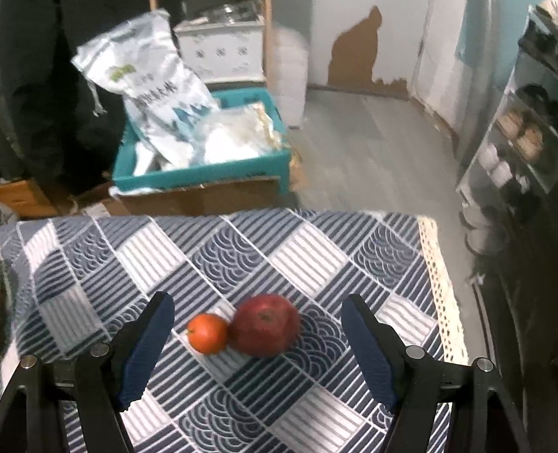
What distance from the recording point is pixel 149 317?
8.5 centimetres

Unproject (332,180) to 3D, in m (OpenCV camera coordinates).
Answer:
(0.202, -0.170, 0.980)

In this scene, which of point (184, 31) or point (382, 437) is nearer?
point (382, 437)

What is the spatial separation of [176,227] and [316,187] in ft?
2.263

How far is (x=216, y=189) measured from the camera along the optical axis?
1.659 feet

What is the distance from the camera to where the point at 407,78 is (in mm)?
1380

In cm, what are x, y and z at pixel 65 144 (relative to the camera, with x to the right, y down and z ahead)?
(-52.8, -21.0, 48.9)

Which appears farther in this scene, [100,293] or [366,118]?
[366,118]

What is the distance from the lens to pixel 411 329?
275 mm

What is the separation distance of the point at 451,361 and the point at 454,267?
2.144 feet

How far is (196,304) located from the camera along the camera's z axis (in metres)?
0.301

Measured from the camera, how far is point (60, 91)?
0.396m

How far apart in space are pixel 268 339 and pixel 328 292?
10.8 cm

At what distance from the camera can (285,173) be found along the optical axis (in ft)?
1.694

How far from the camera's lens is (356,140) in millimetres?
1153

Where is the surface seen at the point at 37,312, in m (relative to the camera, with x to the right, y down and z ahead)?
(-0.320, 0.117, 0.236)

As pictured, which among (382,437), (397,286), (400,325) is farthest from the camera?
(397,286)

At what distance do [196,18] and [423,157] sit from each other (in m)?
1.100

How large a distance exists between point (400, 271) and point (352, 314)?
25.8 cm

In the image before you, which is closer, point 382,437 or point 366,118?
point 382,437

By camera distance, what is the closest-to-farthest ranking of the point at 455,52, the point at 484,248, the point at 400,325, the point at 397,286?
the point at 400,325, the point at 397,286, the point at 484,248, the point at 455,52

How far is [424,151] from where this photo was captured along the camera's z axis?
44.94 inches

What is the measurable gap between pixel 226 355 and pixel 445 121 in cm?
165.8
